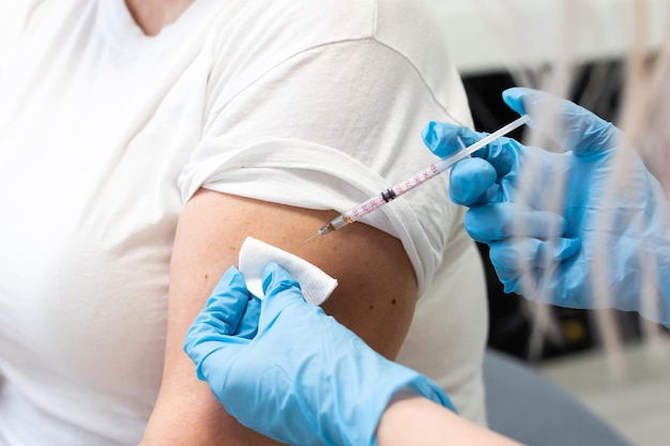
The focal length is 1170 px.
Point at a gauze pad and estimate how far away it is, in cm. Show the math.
Location: (289, 263)
Edges: (240, 255), (334, 289)
Apparent size = √((334 - 240)² + (289 - 255)²) = 100 px
Real size ≈ 5.4 cm
Depth = focal length · real size / apparent size = 1170 · 5.4 / 100 = 63.2 cm
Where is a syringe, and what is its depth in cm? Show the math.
Location: (414, 181)
Edges: (305, 241), (528, 117)
Apparent size = √((528 - 305)² + (241 - 117)²) = 255 px
Real size ≈ 13.8 cm
Depth = focal length · real size / apparent size = 1170 · 13.8 / 255 = 63.3 cm
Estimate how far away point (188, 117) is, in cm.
67.5
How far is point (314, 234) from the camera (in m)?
0.633
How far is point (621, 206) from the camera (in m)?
0.697
